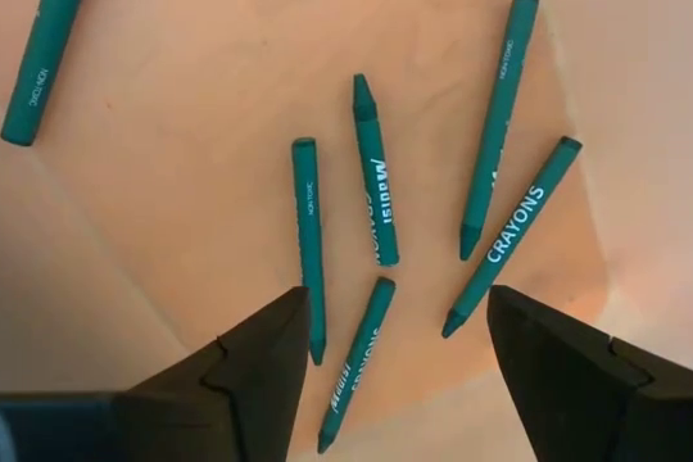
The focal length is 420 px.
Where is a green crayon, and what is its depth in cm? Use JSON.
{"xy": [50, 36], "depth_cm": 11.3}
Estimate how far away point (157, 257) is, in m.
0.146
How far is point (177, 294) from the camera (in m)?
0.152
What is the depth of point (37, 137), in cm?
12.7
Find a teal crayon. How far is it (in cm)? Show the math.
Location: (549, 175)
Opposite edges: (443, 336), (573, 140)
Apparent size = √((573 - 443)² + (336 - 140)²) = 235 px
Actual size ≈ 8.8 cm
Depth = focal length × actual size / apparent size = 420 × 8.8 / 235 = 15.7 cm
